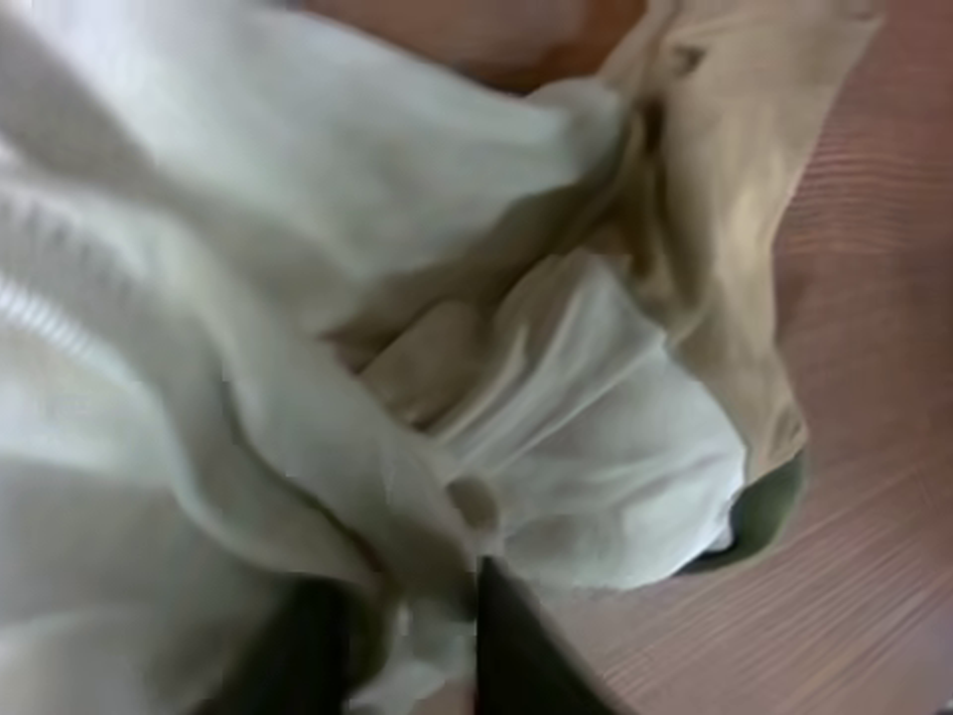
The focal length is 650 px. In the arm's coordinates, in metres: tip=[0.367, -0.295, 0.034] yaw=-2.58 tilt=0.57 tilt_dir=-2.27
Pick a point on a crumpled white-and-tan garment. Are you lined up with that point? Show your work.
Crumpled white-and-tan garment: pixel (136, 340)
Spot straight below the gripper: (355, 531)
Offset right in the picture: about -0.029 m
Offset up in the picture: about 0.035 m
Picture right, in the arm's axes = (cos(yaw), sin(yaw)) = (cos(-2.58), sin(-2.58)) = (-0.846, -0.533)
Picture up, in the arm's axes = (-sin(yaw), cos(yaw)) = (0.533, -0.846)
Move = offset right * picture right + offset up * picture up = -0.029 * (-0.846, -0.533) + 0.035 * (0.533, -0.846) = (0.043, -0.014) m
New position = tip + move = (0.367, -0.295) + (0.043, -0.014) = (0.410, -0.309) m
Length of the move = sqrt(0.043^2 + (-0.014)^2) = 0.045 m
Lined up (within 0.02 m)? 0.045 >= 0.02, so no
